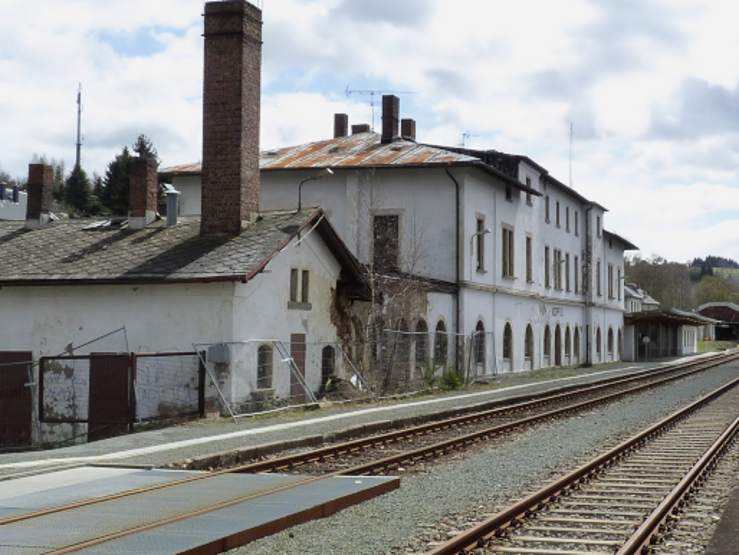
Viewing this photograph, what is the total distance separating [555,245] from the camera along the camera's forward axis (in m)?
53.4

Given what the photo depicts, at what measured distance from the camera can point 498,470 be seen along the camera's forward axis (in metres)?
13.2

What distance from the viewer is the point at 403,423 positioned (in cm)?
2072

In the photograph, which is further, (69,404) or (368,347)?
(368,347)

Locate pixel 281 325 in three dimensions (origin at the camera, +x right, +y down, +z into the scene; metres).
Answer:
(-2.07, 1.16, 26.62)

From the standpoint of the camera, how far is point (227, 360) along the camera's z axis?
2390 cm

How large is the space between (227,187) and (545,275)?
26294mm

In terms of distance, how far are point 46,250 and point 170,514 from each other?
19956 mm

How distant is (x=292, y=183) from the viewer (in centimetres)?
4146

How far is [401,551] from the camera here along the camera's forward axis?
8.26 m

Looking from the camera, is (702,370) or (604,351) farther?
(604,351)

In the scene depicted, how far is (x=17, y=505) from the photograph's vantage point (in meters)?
10.9

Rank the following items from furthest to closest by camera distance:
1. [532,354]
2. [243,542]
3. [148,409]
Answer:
1. [532,354]
2. [148,409]
3. [243,542]

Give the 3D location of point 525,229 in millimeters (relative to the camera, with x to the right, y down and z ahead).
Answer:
(6721, -2068, 47750)

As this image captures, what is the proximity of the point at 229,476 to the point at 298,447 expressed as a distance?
430cm

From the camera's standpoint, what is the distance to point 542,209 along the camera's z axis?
51.0 m

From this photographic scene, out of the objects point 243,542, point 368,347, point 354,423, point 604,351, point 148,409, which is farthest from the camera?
point 604,351

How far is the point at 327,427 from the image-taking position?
19634mm

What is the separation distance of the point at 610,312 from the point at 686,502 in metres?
57.3

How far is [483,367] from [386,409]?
1627 cm

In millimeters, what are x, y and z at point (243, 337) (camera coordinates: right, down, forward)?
(-2754, 1339, 24878)

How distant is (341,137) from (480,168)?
1215cm

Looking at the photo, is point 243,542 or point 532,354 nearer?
point 243,542
